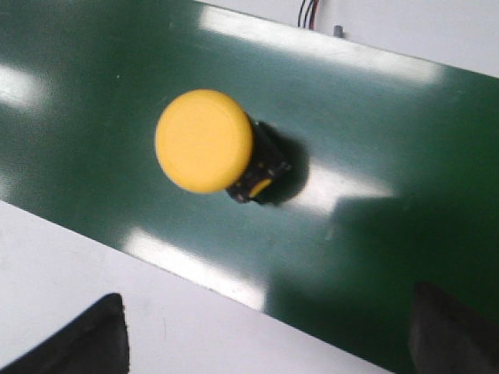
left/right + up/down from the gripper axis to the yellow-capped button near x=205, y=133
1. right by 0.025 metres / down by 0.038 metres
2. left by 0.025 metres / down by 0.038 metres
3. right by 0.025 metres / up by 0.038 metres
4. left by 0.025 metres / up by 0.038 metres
4. left by 0.025 metres / up by 0.038 metres

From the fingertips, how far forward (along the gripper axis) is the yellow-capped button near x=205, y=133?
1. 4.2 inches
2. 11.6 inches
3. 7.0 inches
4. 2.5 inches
4. 2.5 inches

